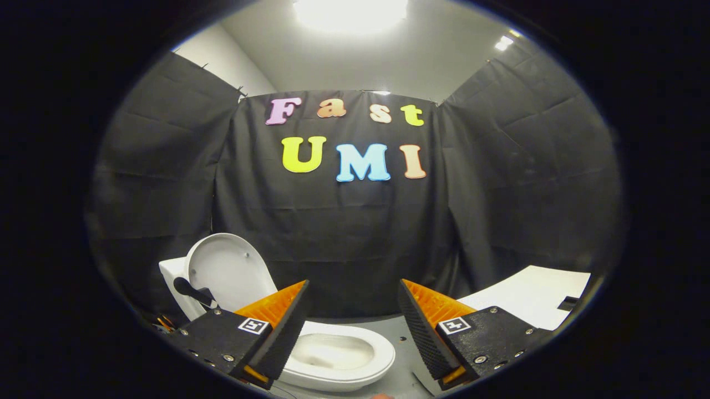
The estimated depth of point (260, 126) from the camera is 1.144m.
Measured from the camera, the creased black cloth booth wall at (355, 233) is 1.170m away.
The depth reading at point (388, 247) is 1.188m.
